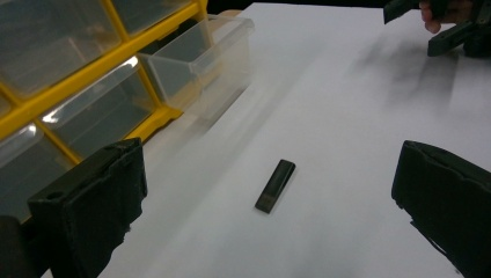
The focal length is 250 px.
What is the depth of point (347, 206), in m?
0.236
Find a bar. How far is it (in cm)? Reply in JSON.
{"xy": [276, 185], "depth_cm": 25.4}
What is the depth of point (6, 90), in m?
0.207
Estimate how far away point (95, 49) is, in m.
0.258
